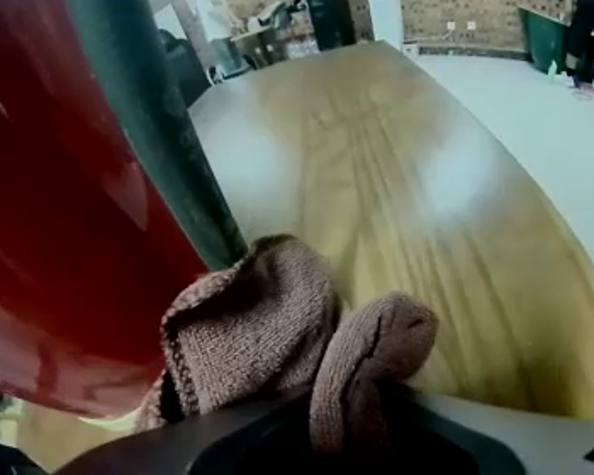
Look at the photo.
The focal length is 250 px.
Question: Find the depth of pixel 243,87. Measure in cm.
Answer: 65.6 centimetres.

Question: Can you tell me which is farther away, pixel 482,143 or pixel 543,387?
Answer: Pixel 482,143.

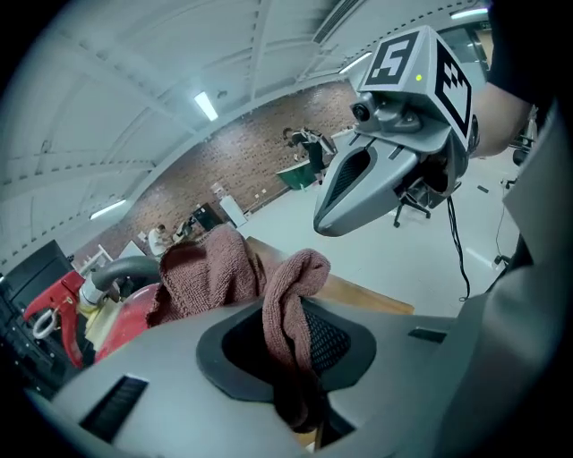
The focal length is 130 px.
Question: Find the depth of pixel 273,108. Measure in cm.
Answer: 298.1 centimetres.

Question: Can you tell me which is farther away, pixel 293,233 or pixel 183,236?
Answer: Pixel 183,236.

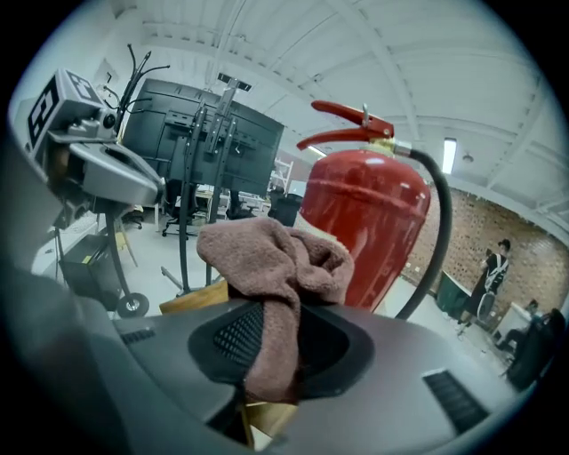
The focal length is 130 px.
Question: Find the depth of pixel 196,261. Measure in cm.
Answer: 150.4 centimetres.

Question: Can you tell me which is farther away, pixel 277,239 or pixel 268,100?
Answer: Pixel 268,100.

